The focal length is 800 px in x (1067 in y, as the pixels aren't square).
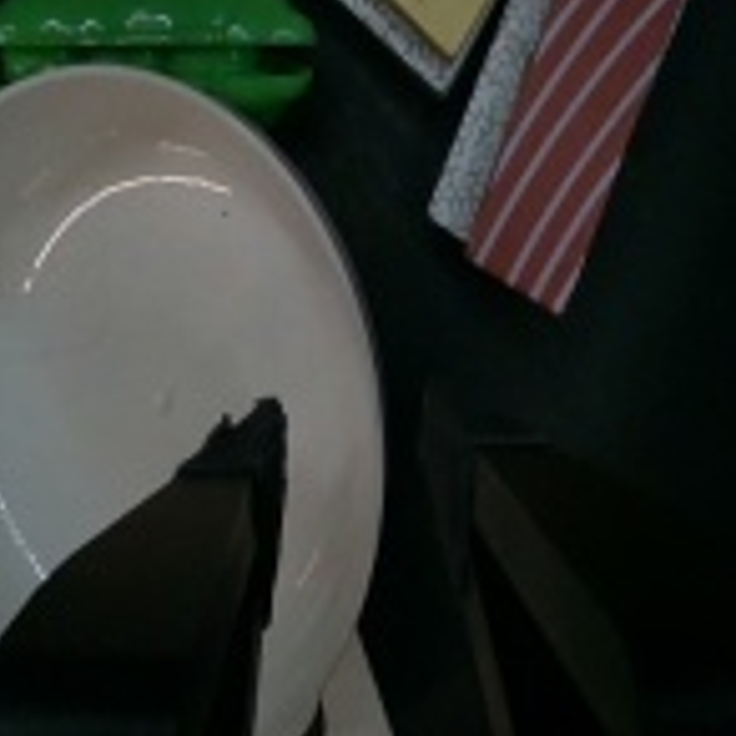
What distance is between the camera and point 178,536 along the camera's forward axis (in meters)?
0.096

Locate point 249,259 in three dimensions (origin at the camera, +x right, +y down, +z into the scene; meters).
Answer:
(-0.028, -0.019, 0.182)

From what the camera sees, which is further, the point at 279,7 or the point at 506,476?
the point at 279,7

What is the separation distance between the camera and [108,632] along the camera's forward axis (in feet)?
0.257

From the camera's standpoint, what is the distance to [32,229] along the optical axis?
0.184 meters

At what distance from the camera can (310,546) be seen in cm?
18.1

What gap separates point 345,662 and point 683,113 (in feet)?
0.465

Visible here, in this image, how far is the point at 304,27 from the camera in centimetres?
20.2

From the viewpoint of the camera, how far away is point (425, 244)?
225mm

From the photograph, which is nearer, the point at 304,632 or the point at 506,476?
the point at 506,476

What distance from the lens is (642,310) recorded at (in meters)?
0.222

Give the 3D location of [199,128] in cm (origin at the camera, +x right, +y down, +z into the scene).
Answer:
(-3.7, -3.9, 16.8)

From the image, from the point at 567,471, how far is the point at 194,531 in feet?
0.163

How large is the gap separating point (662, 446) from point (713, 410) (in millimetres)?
15

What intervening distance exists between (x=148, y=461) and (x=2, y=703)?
0.416ft

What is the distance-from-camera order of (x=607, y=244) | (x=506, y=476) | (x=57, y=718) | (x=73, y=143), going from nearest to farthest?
(x=57, y=718), (x=506, y=476), (x=73, y=143), (x=607, y=244)

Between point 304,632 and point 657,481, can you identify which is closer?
point 304,632

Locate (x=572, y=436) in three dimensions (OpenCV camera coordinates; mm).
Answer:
(57, 14, 227)

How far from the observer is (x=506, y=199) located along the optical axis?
0.190m

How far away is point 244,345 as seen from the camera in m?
0.187

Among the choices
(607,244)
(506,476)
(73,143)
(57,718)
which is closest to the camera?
(57,718)
